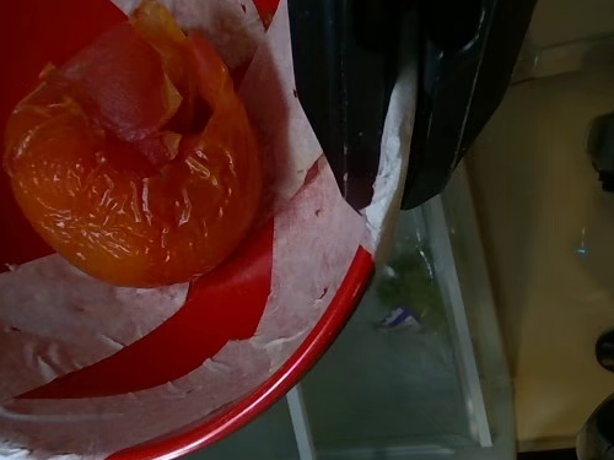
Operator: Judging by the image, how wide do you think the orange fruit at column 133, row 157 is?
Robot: 6.1 centimetres, roughly.
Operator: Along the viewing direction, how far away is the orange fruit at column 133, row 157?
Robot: Depth: 12.2 centimetres.
